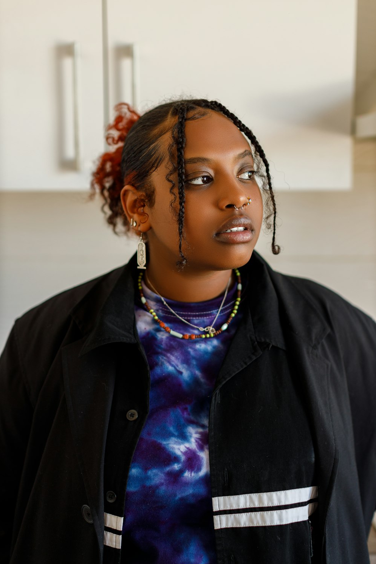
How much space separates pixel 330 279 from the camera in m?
1.56

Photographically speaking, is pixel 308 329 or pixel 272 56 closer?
pixel 308 329

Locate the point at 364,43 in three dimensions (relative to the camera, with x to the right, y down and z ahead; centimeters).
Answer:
(46, -63, 145)

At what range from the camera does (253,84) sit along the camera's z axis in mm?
1174

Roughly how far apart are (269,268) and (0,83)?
27.1 inches

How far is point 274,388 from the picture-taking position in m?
0.88

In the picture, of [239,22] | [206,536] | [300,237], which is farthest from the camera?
[300,237]

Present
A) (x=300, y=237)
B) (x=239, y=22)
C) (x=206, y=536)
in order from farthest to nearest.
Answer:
(x=300, y=237), (x=239, y=22), (x=206, y=536)

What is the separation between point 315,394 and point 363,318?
25cm

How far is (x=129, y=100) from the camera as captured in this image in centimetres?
117

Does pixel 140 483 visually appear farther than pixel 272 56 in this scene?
No

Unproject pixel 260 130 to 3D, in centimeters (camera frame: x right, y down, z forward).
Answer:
(16, -33, 118)

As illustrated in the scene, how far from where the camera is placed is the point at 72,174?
1.19 m

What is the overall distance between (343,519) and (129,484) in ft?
1.17

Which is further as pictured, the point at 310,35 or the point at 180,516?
the point at 310,35

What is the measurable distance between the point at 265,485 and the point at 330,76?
0.85 metres

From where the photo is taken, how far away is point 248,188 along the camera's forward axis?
865 mm

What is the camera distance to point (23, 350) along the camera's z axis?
1.01 metres

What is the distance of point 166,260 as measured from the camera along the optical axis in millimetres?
940

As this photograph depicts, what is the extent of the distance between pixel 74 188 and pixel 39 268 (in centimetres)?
44

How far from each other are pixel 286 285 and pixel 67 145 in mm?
557

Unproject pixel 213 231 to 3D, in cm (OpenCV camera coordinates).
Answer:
(4, -8, 83)

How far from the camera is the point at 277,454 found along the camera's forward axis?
2.75ft
